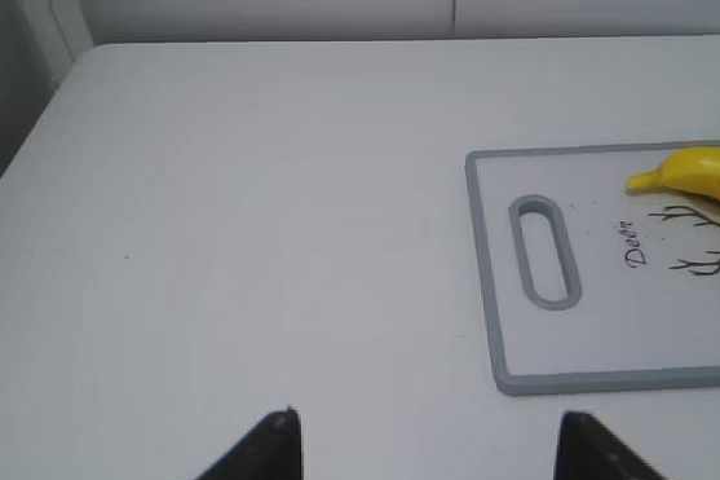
Prompt: Does the cutting board at (615, 291) have to shift right or left so it's in the horizontal middle of the photo?
Response: Left.

Prompt: Please indicate whether the robot's gripper is to the left or right of the grey handle in the image.
Response: Left.

Prompt: Which is it in the photo: is the grey handle up or down from the cutting board at (615, 291)?
Response: Up.

